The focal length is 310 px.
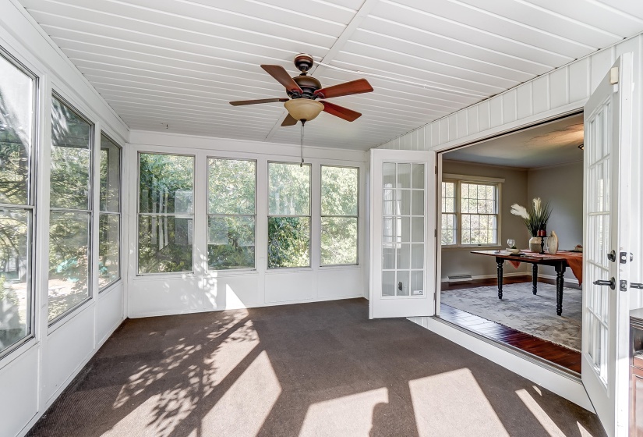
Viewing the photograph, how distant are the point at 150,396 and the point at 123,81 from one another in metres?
2.75

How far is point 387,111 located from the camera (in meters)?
3.70

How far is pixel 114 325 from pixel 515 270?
26.6ft

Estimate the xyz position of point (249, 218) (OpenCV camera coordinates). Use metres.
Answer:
(-1.16, -0.01, 5.00)

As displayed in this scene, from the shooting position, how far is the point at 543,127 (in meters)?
4.37

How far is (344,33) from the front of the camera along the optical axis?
2137 mm

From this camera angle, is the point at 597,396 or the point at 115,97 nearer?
the point at 597,396

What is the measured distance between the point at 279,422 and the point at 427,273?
107 inches

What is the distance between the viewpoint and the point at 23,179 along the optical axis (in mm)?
2043

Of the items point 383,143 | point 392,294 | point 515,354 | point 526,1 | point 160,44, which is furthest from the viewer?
point 383,143

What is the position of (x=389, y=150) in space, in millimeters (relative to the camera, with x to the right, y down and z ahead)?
(891, -896, 4098)

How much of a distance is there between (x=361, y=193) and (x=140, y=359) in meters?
4.06

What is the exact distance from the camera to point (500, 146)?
5473 mm

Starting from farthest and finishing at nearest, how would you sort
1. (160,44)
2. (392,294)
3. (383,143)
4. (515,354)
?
(383,143), (392,294), (515,354), (160,44)

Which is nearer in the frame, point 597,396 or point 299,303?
point 597,396

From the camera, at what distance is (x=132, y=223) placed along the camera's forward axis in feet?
14.5

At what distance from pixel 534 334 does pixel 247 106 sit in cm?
413

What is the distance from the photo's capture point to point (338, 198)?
557 centimetres

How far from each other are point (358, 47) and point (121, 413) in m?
3.16

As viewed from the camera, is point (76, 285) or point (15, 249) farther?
point (76, 285)

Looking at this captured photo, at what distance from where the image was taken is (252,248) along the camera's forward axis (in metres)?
5.02

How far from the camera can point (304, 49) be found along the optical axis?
234 cm

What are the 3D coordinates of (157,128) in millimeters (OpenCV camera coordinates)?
(-2283, -1250, 4328)
